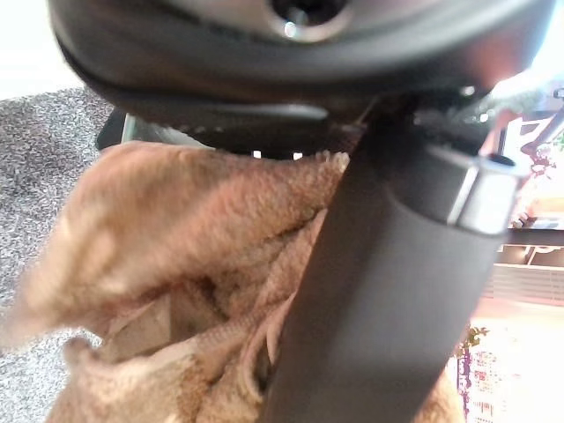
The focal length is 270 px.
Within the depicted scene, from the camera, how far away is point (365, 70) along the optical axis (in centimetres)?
4.8

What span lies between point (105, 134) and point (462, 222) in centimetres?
64.1

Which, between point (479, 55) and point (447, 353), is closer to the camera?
point (479, 55)

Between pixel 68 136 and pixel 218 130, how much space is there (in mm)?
602

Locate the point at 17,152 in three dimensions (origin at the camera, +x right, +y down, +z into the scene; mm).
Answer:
(-460, -116, 435)

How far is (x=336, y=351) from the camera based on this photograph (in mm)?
70

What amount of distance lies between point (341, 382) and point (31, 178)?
608mm

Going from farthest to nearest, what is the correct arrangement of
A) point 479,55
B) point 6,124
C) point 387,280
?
point 6,124, point 387,280, point 479,55

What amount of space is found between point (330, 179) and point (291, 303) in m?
0.037

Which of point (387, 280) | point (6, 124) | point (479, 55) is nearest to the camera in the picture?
point (479, 55)

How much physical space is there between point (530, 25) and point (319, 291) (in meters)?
0.064

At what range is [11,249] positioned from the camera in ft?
1.407

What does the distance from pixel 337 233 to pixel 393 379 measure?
0.135ft

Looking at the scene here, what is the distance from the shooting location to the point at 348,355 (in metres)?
0.070

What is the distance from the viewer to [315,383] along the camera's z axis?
2.91 inches

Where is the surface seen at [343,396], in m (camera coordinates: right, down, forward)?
(0.013, 0.048, 0.074)

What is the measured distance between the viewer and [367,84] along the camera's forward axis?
4.9cm

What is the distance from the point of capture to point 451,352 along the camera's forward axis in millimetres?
68

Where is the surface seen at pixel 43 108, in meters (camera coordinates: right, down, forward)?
(-0.442, -0.199, 0.463)

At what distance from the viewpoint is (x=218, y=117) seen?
0.189 ft

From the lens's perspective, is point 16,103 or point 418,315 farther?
point 16,103

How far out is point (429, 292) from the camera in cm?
6.2

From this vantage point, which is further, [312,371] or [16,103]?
[16,103]
